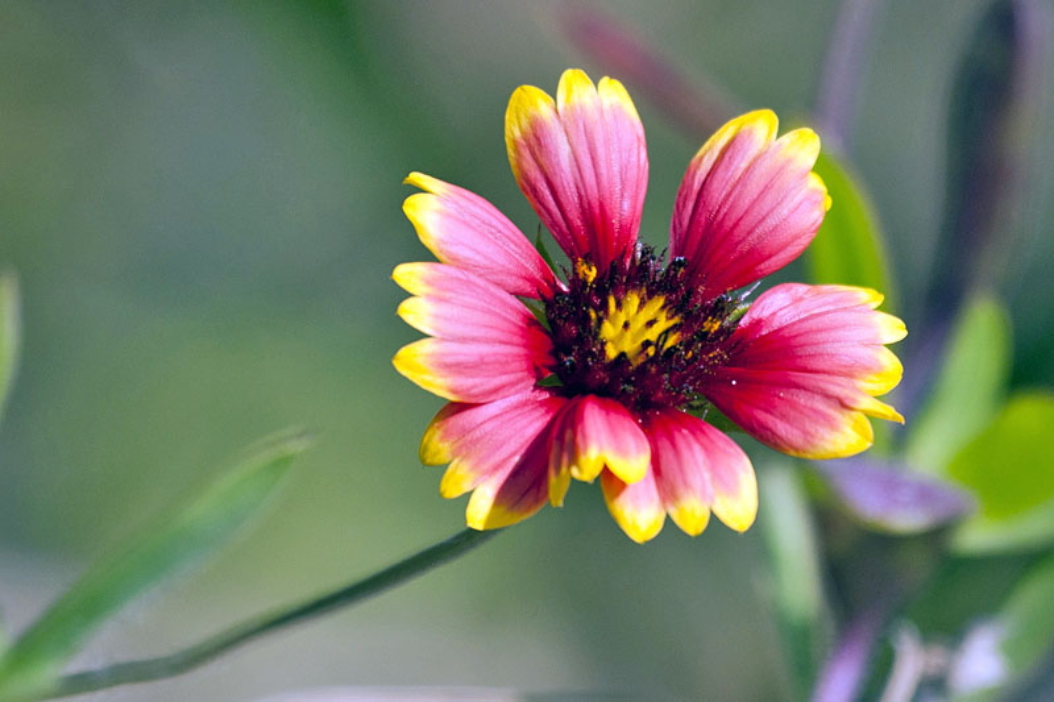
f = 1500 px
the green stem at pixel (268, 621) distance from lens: 156 mm
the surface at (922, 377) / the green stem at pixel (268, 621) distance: 126 mm
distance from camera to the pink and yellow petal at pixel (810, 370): 166 mm
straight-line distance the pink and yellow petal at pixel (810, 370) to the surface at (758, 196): 22 mm
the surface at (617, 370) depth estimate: 173 mm
